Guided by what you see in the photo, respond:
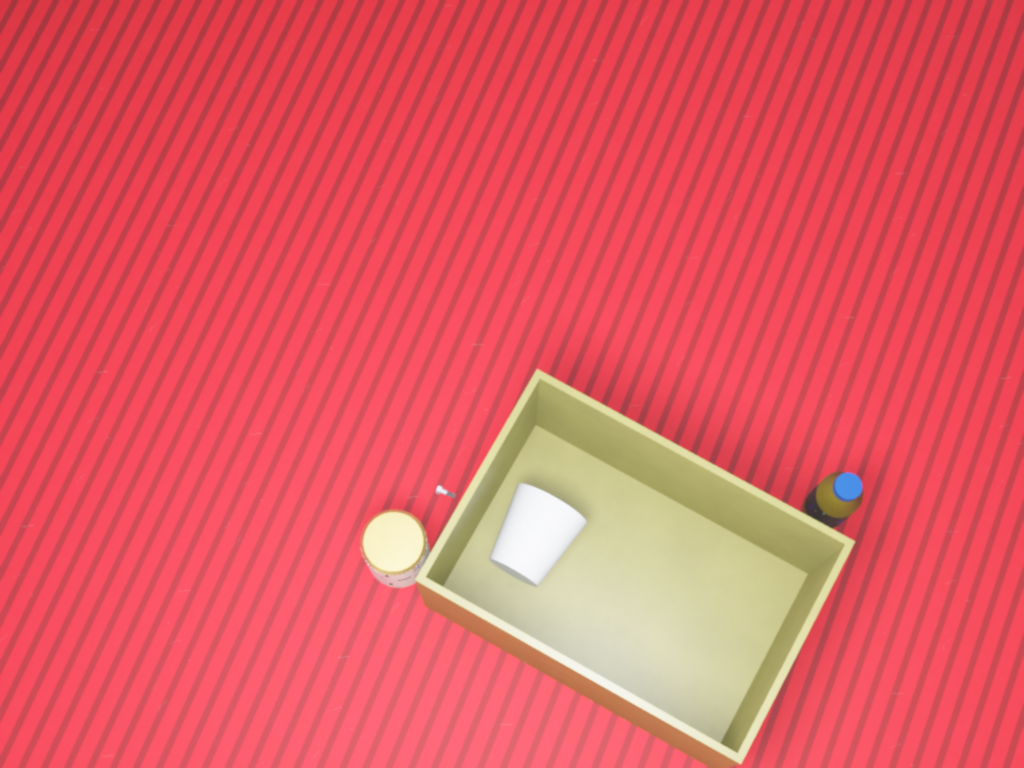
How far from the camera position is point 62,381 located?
6.536 feet

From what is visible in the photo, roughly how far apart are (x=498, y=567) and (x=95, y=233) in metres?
0.650

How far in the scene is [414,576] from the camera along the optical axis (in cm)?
188.3

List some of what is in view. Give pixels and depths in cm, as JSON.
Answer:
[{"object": "can", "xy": [394, 547], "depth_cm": 183.3}]

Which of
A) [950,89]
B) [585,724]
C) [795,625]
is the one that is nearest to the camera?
[795,625]

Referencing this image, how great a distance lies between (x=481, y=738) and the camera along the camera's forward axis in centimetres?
188.9

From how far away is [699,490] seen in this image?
184.6 centimetres

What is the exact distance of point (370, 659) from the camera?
1910 millimetres

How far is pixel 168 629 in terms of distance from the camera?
75.50 inches

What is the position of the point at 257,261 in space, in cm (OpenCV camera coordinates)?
(-31.3, -15.1, 203.2)

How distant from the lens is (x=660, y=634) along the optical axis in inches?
75.47

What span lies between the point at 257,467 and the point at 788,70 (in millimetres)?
833

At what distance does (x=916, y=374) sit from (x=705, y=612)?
0.391 m

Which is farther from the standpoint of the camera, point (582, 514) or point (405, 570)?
point (582, 514)

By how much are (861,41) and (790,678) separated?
813mm

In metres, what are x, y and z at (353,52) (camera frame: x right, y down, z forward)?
(-0.202, -0.422, 2.104)

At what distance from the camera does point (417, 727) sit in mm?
1891
